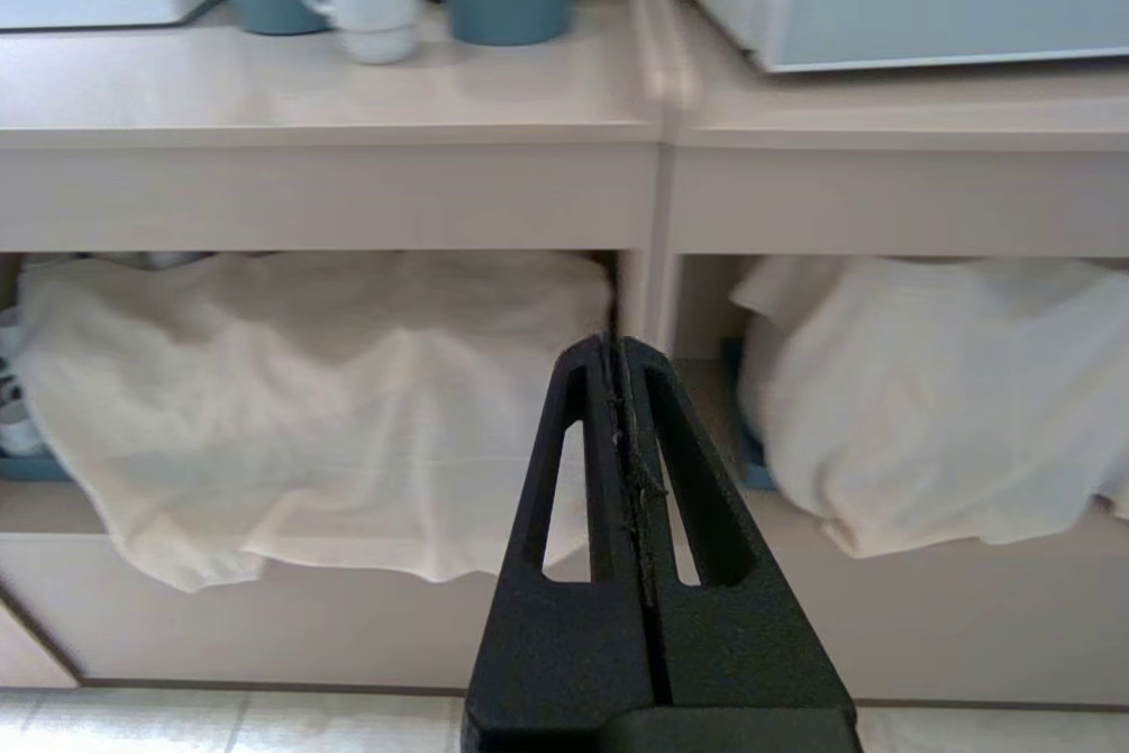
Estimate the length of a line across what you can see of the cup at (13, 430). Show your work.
True span ≈ 7.0 cm
Opposite edges: (1, 407), (28, 457)
Apparent span = √((28 - 1)² + (457 - 407)²) = 57 px
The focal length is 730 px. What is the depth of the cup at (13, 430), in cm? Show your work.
Distance from the camera = focal length × true span / apparent span = 730 × 7.0 / 57 = 89.6 cm
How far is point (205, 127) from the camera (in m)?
0.522
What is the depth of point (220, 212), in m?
0.571
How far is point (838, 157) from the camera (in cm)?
52.4
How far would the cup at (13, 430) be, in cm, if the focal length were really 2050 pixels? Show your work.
Distance from the camera = focal length × true span / apparent span = 2050 × 7.0 / 57 = 251.8 cm
